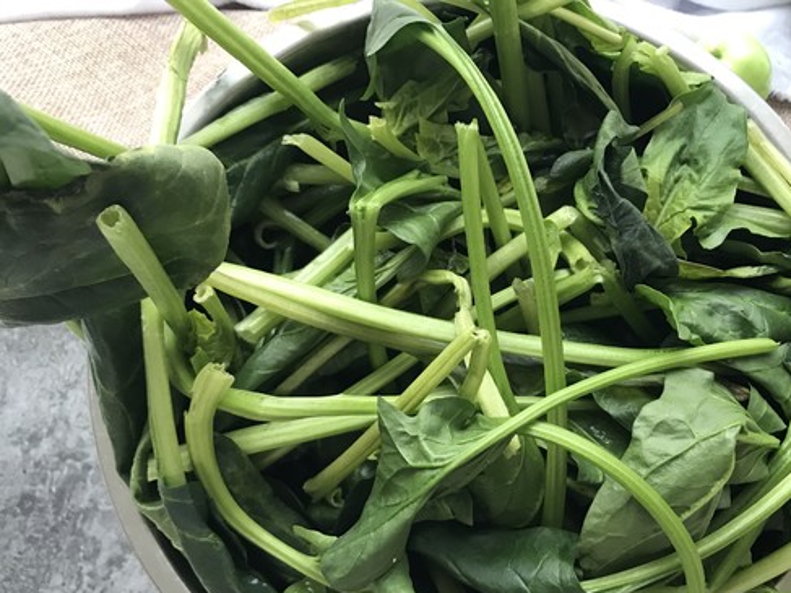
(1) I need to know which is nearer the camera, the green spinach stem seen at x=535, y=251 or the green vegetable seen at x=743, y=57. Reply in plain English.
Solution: Out of the green spinach stem seen at x=535, y=251 and the green vegetable seen at x=743, y=57, closest to the camera is the green spinach stem.
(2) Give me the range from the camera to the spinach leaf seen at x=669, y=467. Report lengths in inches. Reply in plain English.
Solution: Along the camera's viewing axis, the spinach leaf seen at x=669, y=467 is 20.1 in out.
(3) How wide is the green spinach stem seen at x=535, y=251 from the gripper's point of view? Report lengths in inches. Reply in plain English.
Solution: The width across the green spinach stem seen at x=535, y=251 works out to 0.3 in.
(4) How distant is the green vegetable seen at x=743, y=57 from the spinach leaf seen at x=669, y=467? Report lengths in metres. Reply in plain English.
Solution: Measured in 3D, the distance from the spinach leaf seen at x=669, y=467 to the green vegetable seen at x=743, y=57 is 0.307 m.
